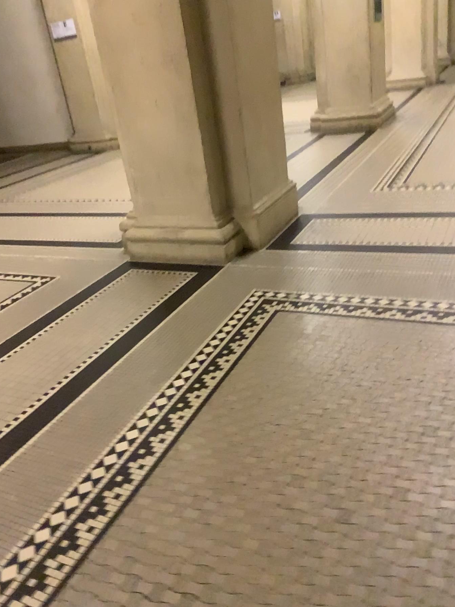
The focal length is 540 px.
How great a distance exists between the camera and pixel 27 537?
4.87ft

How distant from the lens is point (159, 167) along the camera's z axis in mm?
3188

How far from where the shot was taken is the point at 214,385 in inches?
80.2

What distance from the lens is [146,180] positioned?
326 cm

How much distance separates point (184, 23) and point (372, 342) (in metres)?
1.95

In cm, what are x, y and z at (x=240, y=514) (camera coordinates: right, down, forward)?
(3, 57, 146)

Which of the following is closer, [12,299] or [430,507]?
[430,507]

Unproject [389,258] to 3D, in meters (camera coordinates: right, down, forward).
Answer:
(0.86, -0.24, 2.87)

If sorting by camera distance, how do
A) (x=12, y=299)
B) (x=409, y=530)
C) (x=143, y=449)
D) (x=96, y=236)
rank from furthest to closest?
(x=96, y=236) > (x=12, y=299) > (x=143, y=449) > (x=409, y=530)

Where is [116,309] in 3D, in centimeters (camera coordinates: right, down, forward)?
(-58, 3, 281)

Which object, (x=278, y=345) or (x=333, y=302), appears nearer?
(x=278, y=345)

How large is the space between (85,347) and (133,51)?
5.42ft

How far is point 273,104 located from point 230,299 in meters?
1.51

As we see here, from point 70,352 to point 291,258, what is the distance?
1358mm

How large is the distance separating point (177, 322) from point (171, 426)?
0.79 meters

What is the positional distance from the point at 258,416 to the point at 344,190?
2815mm

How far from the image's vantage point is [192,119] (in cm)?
296

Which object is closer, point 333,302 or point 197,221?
point 333,302

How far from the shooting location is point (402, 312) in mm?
2314

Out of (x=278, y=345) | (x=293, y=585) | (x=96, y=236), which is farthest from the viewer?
(x=96, y=236)

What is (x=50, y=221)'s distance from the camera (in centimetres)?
479

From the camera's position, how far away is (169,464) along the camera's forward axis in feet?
5.54

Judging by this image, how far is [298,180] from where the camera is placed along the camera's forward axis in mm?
4762
